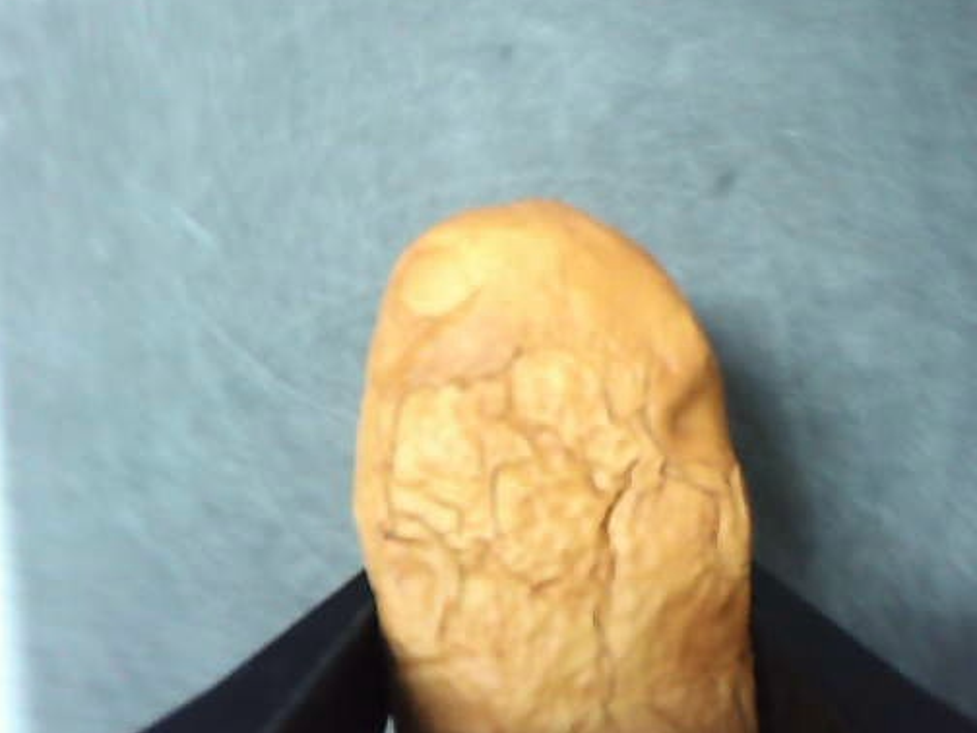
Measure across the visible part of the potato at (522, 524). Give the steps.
True size ≈ 4.8 cm
Edges: (360, 529), (749, 518)
Size in pixels = √((749 - 360)² + (529 - 518)²) = 389 px
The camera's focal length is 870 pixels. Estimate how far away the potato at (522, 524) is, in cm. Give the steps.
Depth = focal length · true size / size in pixels = 870 · 4.8 / 389 = 10.7 cm
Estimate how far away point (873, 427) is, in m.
0.15
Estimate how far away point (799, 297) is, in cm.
15.8
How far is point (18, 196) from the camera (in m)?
0.17
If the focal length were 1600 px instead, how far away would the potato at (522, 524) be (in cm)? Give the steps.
Depth = focal length · true size / size in pixels = 1600 · 4.8 / 389 = 19.7 cm
